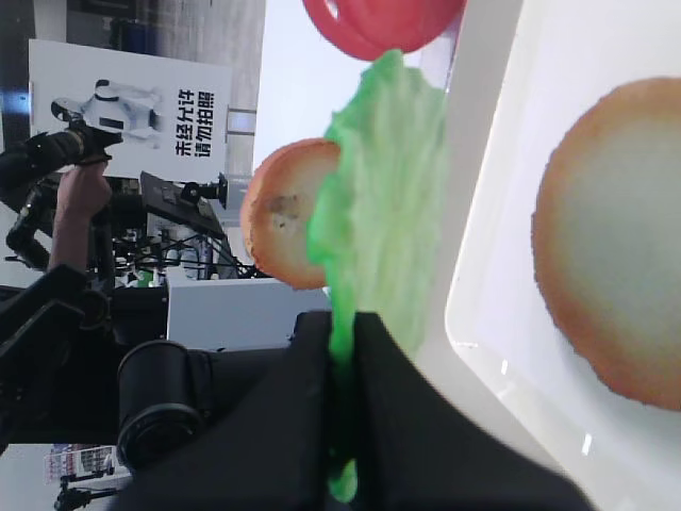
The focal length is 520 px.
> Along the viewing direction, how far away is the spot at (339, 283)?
Around 10.4cm.
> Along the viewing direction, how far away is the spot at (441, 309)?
Around 28.3cm.
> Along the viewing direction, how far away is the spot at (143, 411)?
Around 37.6cm.
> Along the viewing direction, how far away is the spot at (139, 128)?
Around 233.1cm.
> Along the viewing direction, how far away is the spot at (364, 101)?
Around 11.2cm.
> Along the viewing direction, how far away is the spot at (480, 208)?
Around 25.9cm.
